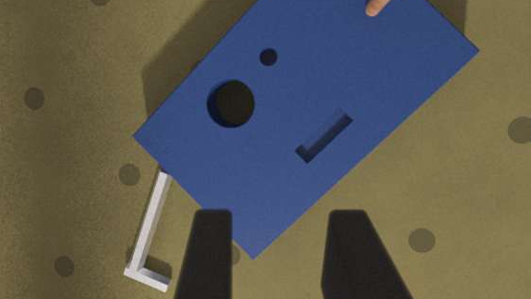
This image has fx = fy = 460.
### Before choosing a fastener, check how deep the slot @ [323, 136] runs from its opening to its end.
About 0.3 centimetres.

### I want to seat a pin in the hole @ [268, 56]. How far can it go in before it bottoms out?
About 0.7 centimetres.

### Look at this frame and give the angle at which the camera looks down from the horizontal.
About 80°.

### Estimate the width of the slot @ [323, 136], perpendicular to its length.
About 0.7 centimetres.

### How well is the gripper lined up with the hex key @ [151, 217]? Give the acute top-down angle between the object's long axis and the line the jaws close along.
About 71°.

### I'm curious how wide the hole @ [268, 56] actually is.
About 0.7 centimetres.

